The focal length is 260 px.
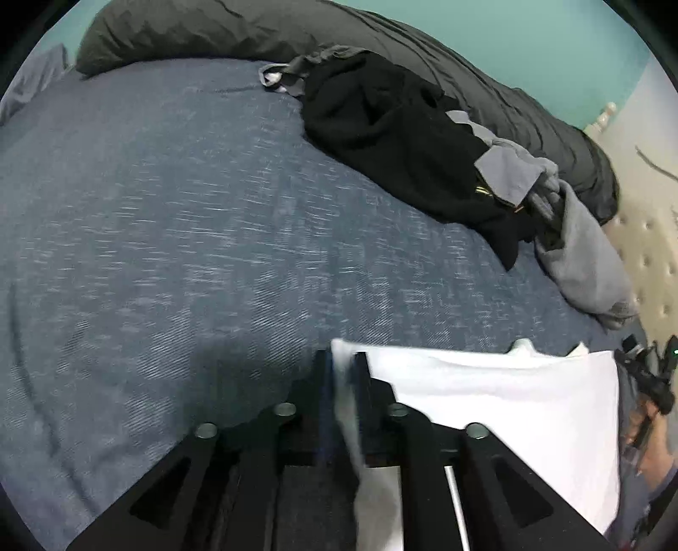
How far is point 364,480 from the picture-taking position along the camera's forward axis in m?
0.110

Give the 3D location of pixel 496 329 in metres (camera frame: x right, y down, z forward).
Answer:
(0.140, 0.037, 0.202)

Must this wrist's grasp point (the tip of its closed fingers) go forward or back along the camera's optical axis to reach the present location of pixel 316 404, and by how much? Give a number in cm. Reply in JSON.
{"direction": "back", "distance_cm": 4.3}

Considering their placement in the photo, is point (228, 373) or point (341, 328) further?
point (341, 328)

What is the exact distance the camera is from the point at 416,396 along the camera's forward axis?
141 millimetres

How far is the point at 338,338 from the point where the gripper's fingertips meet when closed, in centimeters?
1.6

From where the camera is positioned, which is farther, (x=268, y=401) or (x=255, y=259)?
(x=255, y=259)

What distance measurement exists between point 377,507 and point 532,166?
0.388 meters

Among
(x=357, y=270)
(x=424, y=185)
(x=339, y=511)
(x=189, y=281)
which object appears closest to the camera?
(x=339, y=511)

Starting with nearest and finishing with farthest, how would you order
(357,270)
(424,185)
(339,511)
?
(339,511), (357,270), (424,185)

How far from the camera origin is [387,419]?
0.256ft

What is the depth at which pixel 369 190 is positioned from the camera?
231mm

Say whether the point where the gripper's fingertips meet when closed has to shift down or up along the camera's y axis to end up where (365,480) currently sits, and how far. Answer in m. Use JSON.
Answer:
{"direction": "down", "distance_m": 0.067}

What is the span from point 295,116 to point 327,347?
281 millimetres

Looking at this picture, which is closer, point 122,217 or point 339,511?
point 339,511

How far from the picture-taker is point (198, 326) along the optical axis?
0.120 metres

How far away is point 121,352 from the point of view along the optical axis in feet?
0.313

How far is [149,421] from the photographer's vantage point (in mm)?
86

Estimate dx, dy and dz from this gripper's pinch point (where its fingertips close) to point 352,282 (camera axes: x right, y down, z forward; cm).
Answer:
(0.8, -3.8, 3.9)

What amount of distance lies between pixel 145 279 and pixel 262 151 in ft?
0.514

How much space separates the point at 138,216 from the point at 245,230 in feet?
0.267

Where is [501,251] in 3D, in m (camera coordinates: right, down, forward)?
(0.188, -0.042, 0.263)

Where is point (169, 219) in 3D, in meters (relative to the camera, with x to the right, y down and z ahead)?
(-0.114, -0.045, 0.144)

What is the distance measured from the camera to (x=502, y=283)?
0.798 ft

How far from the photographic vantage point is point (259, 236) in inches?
6.37

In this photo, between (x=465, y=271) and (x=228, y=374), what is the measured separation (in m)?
0.211

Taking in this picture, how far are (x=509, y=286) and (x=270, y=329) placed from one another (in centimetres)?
25.3
